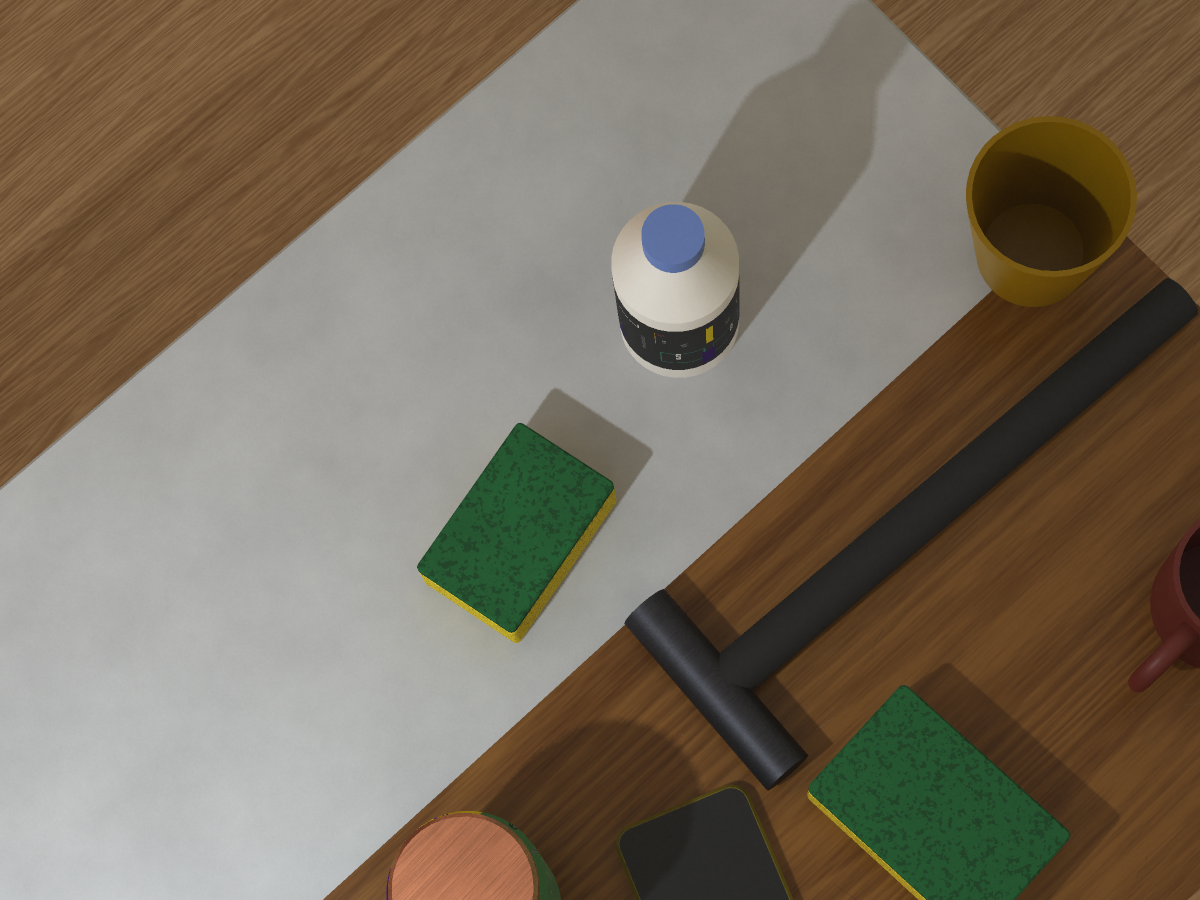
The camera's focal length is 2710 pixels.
### depth from camera for the surface at <283, 601>
In m, please.
1.39 m

### What's the 3D distance the hammer @ <887, 544> to the cup @ <1047, 207>, in m?
0.21 m

### I'd like the distance from the camera to the mug @ <1174, 612>. In m, please.
1.31 m

### how far is the surface at <1099, 640> from the surface at <733, 322> in real life
In m, please.
0.24 m

### I'd like the distance from the camera to the cup @ <1047, 207>. In m, please.
1.42 m

### How far does the mug @ <1174, 612> sit from the sponge @ <517, 532>, in m?
0.32 m

### What's the depth to the sponge @ <517, 532>, in m?
1.36 m

